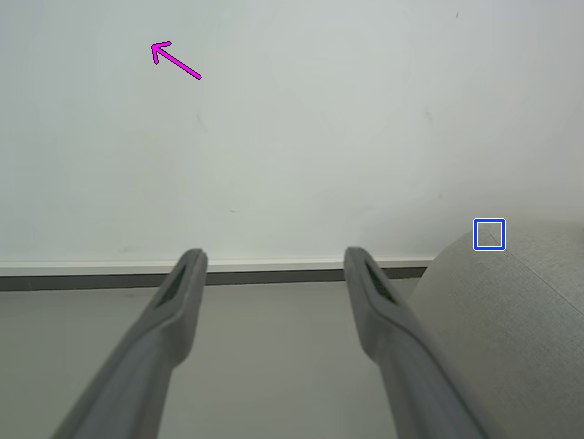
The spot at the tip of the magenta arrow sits 49.1 centimeters from the camera.
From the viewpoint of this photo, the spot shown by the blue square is 56.4 centimeters away.
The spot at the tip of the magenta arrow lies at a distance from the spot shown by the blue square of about 59.1 centimeters.
